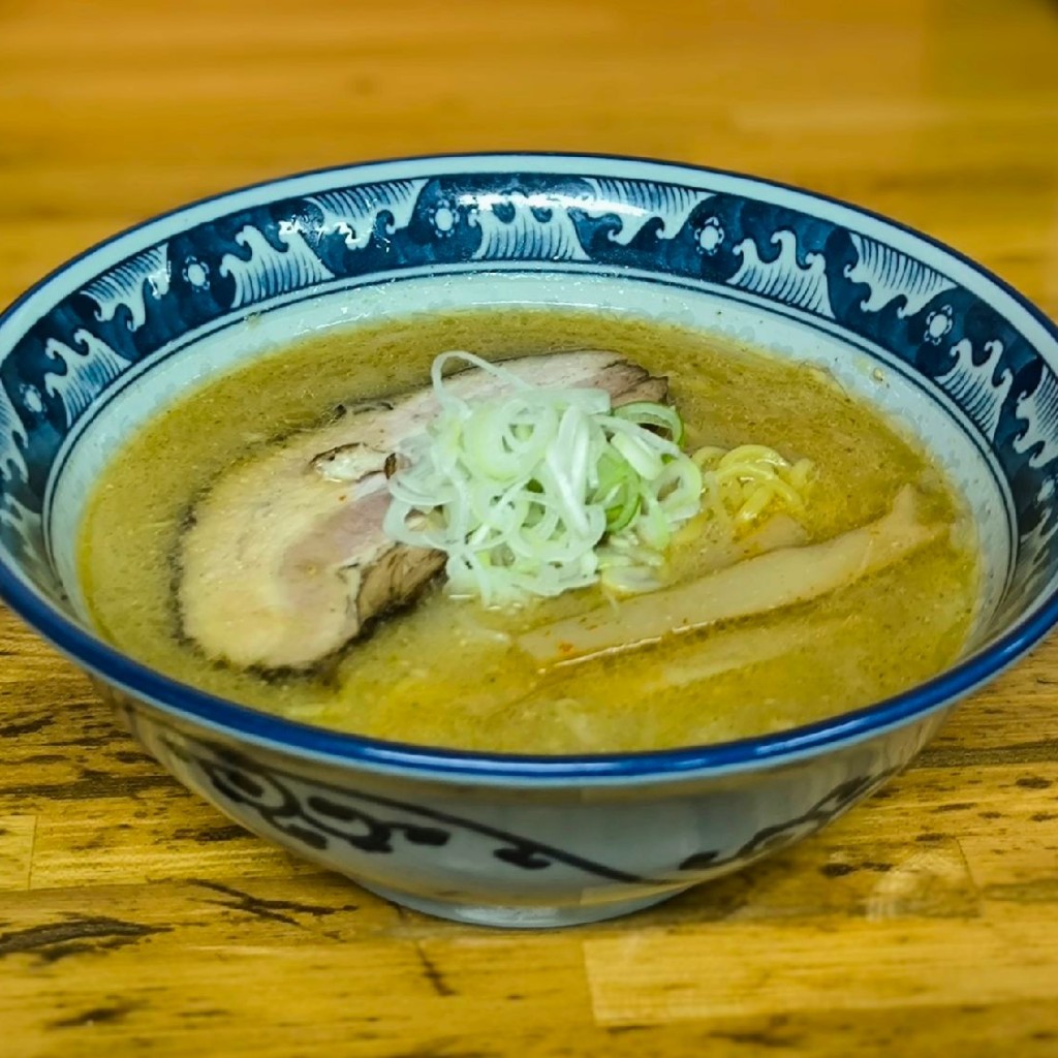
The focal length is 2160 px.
Tell me the distance from the viewpoint to point <565, 623>. Use a full sentence.
Answer:
The estimated depth of point <565, 623> from the camera is 40.2 cm.
Report the point-to-point distance between point <694, 547> and the chashu pork slice at <329, 517>. Use a full sentence.
Answer:
The direct distance between point <694, 547> and the chashu pork slice at <329, 517> works out to 7.1 cm.
Roughly how far is point <565, 623> from point <611, 630> in the actual scene? Tell me briefly.
Answer:
Straight-line distance, point <565, 623> to point <611, 630>: 0.9 cm.
Along the viewing direction, how far away is the chashu pork slice at <329, 517>? Use a full sentence.
Answer:
The camera sees the chashu pork slice at <329, 517> at a depth of 42.0 cm.
What's the depth of point <940, 560> in this frame? Use a full sentence.
Answer:
From the lens, point <940, 560> is about 41.8 cm away.
